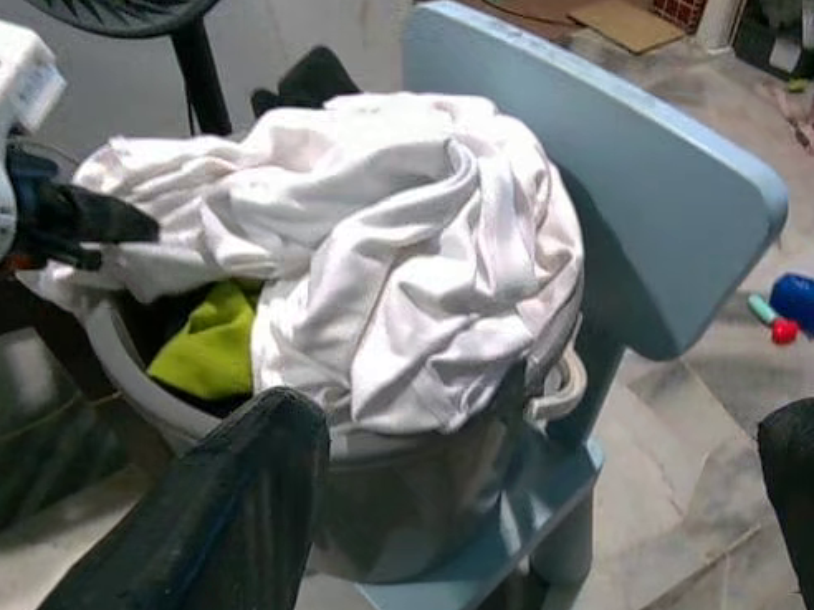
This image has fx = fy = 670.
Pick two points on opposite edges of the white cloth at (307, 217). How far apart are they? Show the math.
Real size ≈ 30.5 cm
Endpoints: (129, 139), (547, 324)
Size in pixels = √((547 − 129)² + (324 − 139)²) = 457 px
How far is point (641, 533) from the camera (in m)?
1.03
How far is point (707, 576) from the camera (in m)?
0.99
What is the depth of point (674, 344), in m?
0.56
